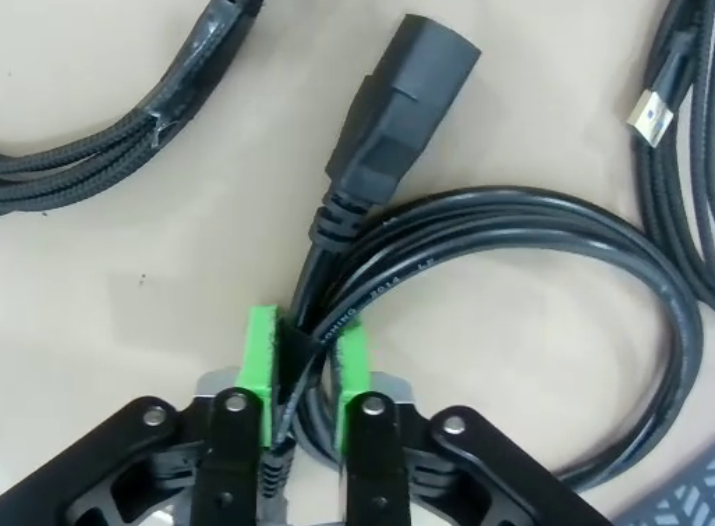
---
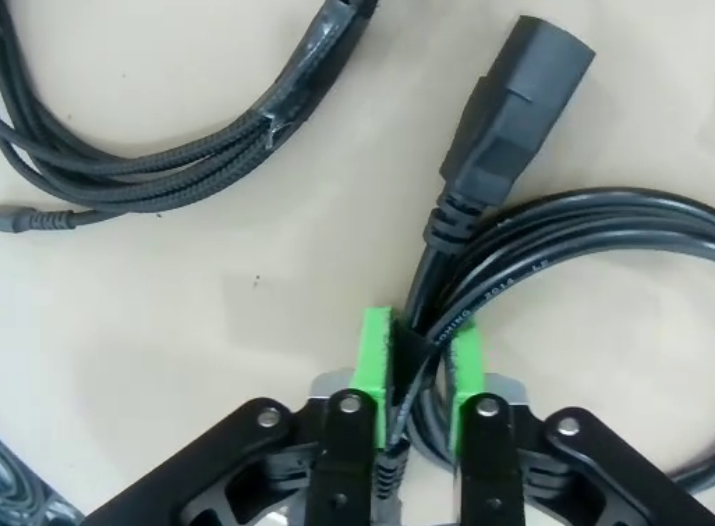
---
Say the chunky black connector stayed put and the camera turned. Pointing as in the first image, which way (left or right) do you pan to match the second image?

left

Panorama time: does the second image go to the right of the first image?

no

